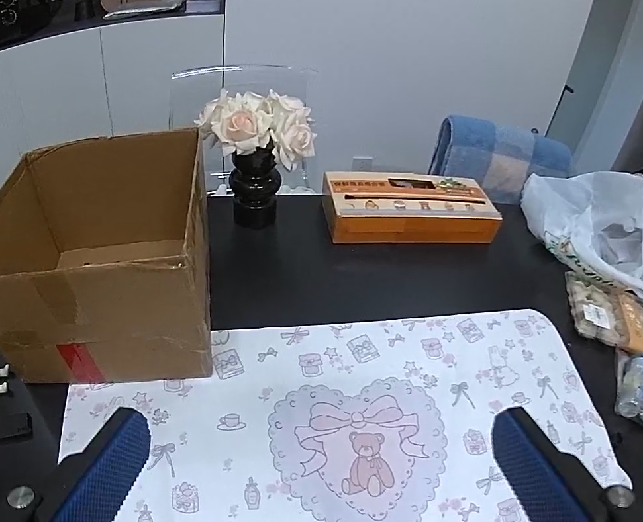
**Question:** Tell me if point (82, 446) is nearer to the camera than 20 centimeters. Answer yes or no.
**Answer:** no

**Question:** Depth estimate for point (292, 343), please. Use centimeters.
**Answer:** 56.5 centimeters from the camera.

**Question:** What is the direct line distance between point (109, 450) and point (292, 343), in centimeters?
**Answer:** Approximately 48.5 centimeters.

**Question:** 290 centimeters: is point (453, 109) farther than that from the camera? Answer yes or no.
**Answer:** no

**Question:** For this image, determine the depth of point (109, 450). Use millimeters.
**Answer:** It's 85 millimeters away.

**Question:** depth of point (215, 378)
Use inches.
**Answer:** 20.1 inches, roughly.

